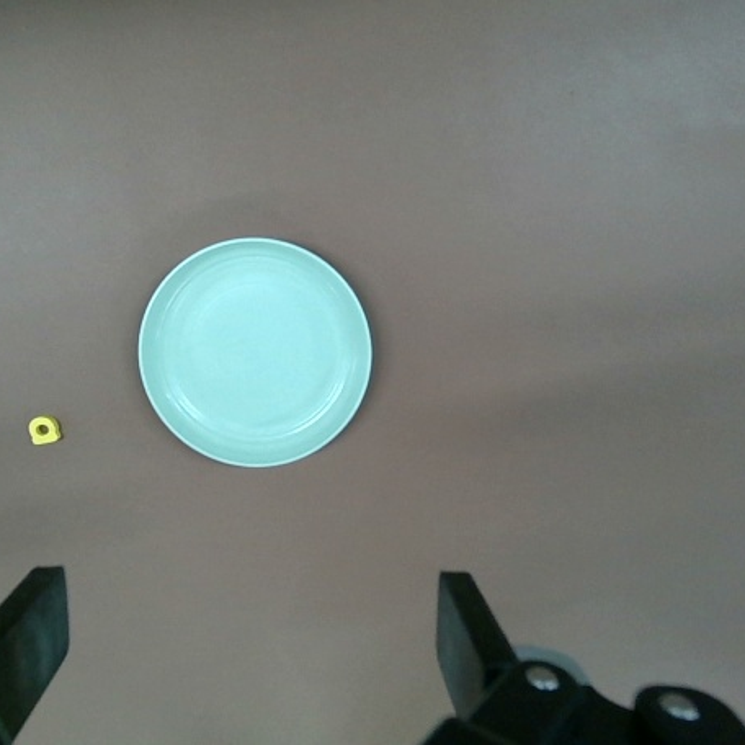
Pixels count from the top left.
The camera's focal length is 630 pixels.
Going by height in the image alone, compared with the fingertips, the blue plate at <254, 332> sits higher.
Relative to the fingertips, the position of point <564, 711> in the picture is lower.
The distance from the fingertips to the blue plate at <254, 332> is 15.8 in.
